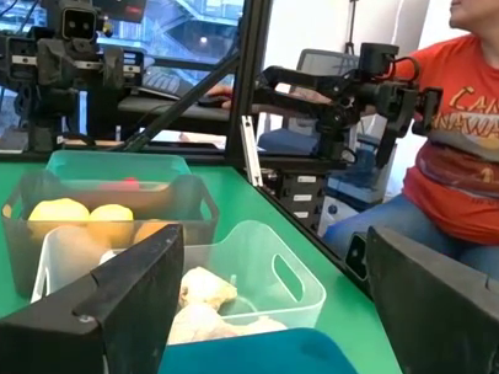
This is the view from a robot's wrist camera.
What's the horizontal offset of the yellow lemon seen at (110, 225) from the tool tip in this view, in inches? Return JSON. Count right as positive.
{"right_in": -4.9}
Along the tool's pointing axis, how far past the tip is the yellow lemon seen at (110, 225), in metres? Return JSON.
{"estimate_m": 0.211}
